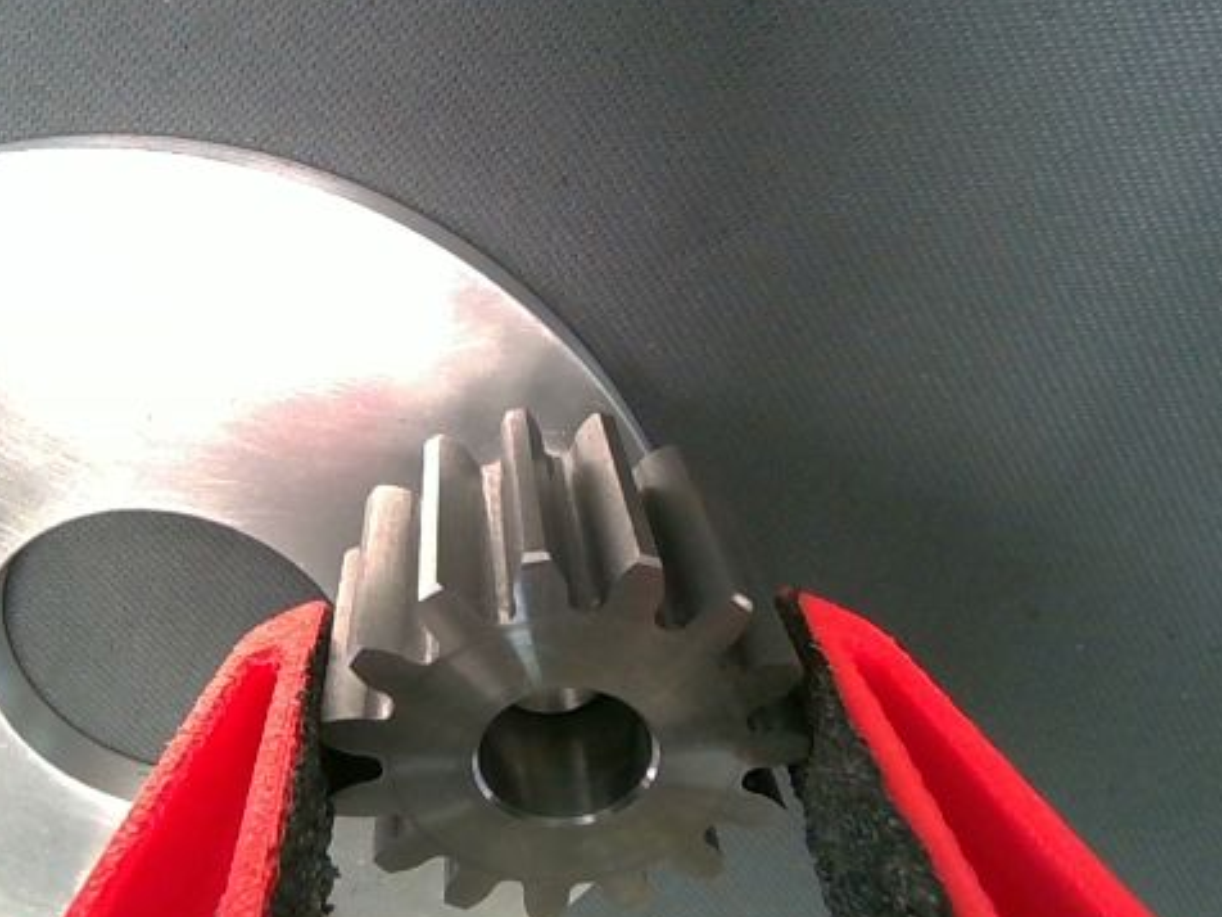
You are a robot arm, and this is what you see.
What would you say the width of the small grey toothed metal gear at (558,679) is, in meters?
~0.039 m
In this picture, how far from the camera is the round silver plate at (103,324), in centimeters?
~10.6 cm
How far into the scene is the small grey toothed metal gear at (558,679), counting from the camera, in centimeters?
~7.9 cm
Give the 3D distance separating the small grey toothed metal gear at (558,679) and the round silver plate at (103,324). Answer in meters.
~0.062 m
